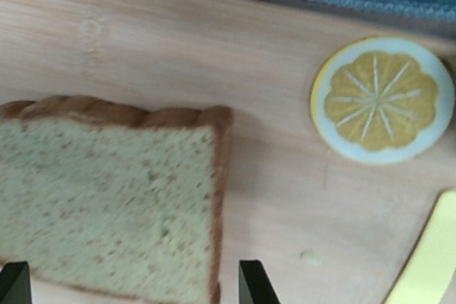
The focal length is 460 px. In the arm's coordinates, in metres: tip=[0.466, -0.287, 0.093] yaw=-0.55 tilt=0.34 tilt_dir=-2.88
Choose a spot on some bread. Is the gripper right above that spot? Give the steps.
Bread: pixel (89, 189)
Spot straight below the gripper: (173, 186)
Offset right in the picture ≈ -0.044 m
Offset up in the picture ≈ -0.008 m
Picture right, in the arm's axes = (cos(yaw), sin(yaw)) = (cos(-0.55), sin(-0.55)) = (0.853, -0.523)
Picture up, in the arm's axes = (-sin(yaw), cos(yaw)) = (0.523, 0.853)
Move = offset right * picture right + offset up * picture up = -0.044 * (0.853, -0.523) + (-0.008) * (0.523, 0.853) = (-0.042, 0.016) m
New position = tip + move = (0.466, -0.287) + (-0.042, 0.016) = (0.424, -0.271) m
Distance to move = sqrt((-0.042)^2 + 0.016^2) = 0.045 m
Lined up (within 0.02 m)? 0.045 >= 0.02, so no
